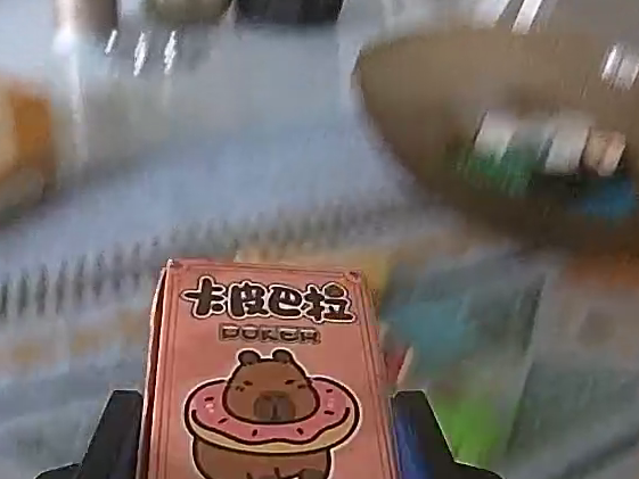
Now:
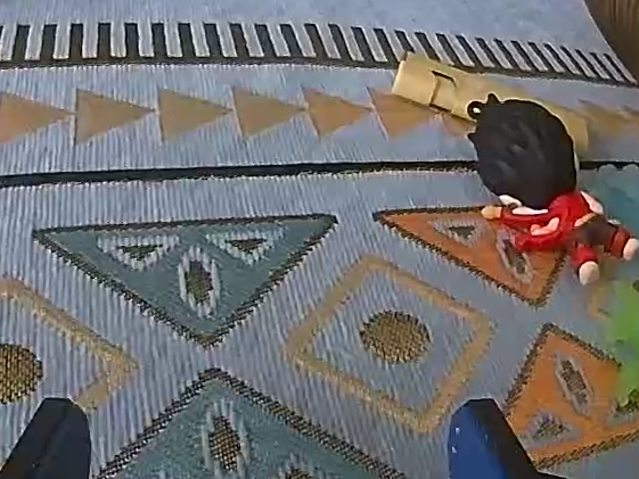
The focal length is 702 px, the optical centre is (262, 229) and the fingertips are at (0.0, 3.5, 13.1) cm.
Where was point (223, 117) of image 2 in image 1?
[113, 333]
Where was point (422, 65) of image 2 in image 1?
[257, 250]
